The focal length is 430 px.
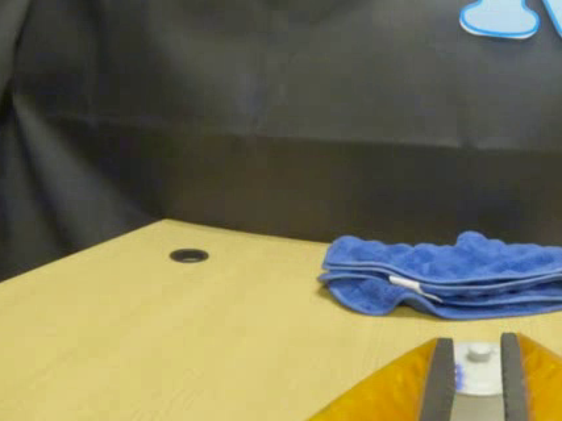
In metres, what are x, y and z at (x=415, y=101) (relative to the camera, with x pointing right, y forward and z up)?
(0.192, 0.578, 0.182)

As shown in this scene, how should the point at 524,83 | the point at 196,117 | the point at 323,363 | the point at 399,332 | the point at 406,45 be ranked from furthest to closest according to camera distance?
the point at 196,117
the point at 406,45
the point at 524,83
the point at 399,332
the point at 323,363

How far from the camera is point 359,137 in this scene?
61.8 centimetres

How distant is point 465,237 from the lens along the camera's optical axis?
1.784ft

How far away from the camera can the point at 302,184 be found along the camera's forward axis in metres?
0.673

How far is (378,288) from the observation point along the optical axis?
462mm

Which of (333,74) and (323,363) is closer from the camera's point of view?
(323,363)

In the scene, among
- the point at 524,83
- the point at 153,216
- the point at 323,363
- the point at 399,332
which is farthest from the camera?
the point at 153,216

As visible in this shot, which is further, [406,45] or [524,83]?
[406,45]

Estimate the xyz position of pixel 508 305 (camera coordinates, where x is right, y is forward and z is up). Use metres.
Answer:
(0.246, 0.420, -0.132)

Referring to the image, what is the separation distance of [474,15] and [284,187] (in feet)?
1.401

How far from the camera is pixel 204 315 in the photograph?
456 millimetres

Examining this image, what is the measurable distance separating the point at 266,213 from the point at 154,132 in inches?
10.23

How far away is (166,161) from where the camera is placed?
747mm

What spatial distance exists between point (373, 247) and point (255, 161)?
0.857ft

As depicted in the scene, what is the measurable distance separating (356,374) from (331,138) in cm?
41.0

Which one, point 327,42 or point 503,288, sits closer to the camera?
point 503,288

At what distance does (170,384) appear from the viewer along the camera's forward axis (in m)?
0.318

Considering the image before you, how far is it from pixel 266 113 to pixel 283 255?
249 mm

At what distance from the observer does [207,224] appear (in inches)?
30.29

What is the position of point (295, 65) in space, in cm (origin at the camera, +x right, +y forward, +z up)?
(1.0, 63.1, 25.2)

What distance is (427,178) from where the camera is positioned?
59.7cm

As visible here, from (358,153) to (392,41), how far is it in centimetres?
20.1
